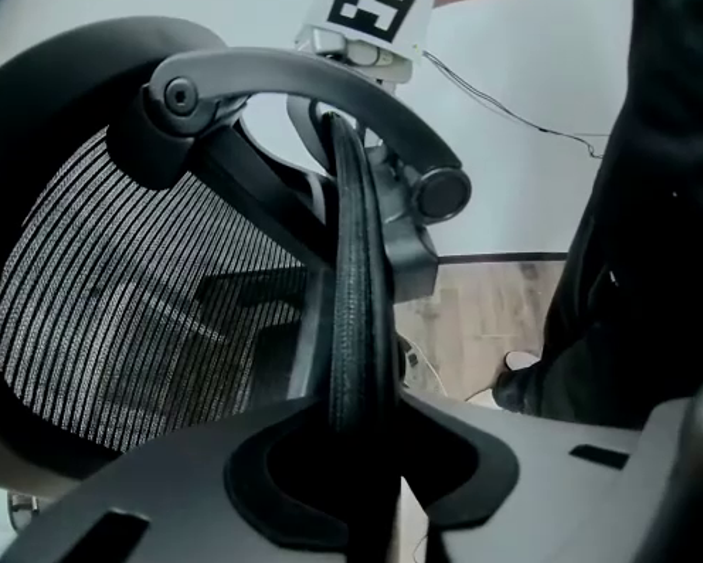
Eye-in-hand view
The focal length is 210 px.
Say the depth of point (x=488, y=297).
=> 1.018 metres
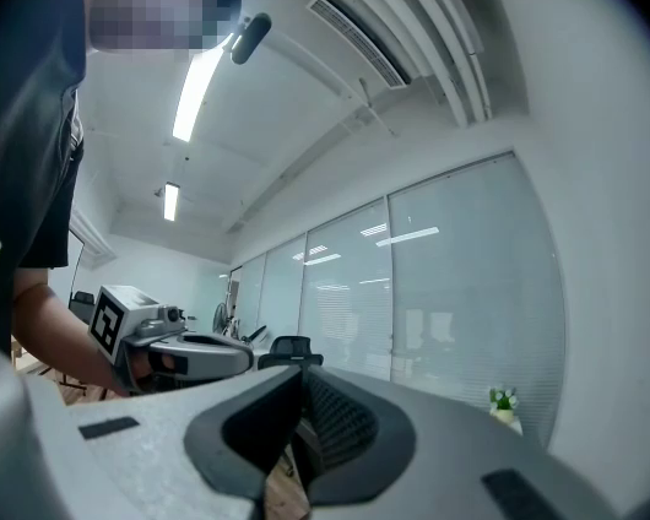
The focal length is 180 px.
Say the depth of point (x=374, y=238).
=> 1.596 metres
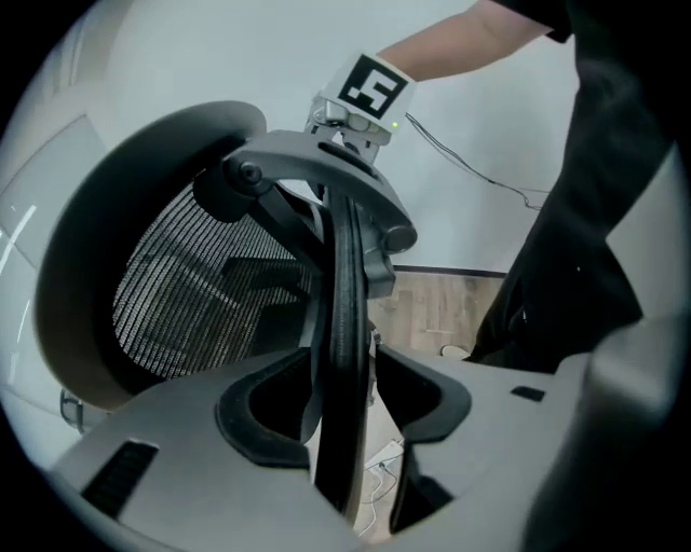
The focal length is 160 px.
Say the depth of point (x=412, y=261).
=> 1.147 metres
